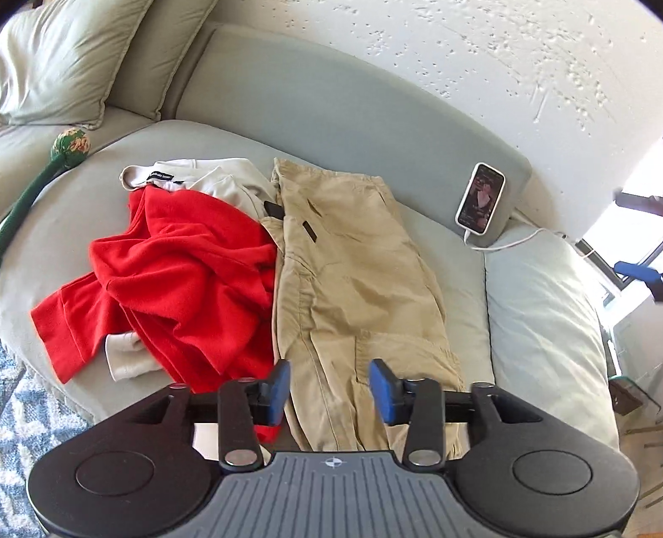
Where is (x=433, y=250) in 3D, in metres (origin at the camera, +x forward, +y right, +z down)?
(0.599, 0.202, -0.038)

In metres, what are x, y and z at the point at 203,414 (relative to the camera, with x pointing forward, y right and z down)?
(0.082, -0.039, 0.043)

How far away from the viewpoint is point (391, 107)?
2.100 feet

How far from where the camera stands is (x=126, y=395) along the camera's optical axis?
225 mm

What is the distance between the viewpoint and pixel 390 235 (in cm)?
52.5

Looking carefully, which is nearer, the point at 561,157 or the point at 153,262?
the point at 153,262

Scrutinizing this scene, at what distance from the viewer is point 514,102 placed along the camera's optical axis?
632 mm

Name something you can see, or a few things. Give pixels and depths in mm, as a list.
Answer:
- tan trousers (352, 281): 397 mm
- red garment (183, 273): 260 mm
- sofa seat (462, 298): 534 mm

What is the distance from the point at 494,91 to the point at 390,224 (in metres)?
0.505

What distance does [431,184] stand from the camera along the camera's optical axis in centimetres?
67.9

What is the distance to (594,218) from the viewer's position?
2.390 feet

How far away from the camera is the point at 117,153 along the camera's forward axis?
1.544 ft

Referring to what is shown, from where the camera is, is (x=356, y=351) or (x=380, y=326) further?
(x=380, y=326)

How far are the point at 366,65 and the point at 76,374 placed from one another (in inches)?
31.35

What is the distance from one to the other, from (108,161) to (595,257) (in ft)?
4.997

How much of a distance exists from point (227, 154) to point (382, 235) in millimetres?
348

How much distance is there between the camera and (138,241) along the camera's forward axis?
0.291 metres

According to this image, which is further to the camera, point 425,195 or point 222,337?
point 425,195
